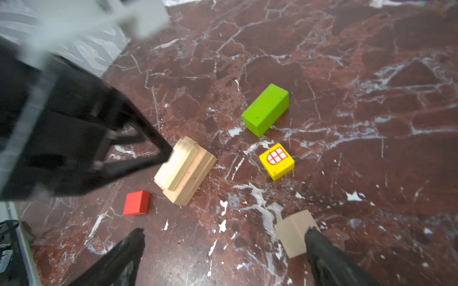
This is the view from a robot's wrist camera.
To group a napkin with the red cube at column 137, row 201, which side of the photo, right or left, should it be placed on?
left

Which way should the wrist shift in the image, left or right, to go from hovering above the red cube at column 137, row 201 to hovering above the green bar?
right

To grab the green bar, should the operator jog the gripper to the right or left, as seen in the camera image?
right

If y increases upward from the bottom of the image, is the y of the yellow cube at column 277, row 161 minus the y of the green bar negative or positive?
negative

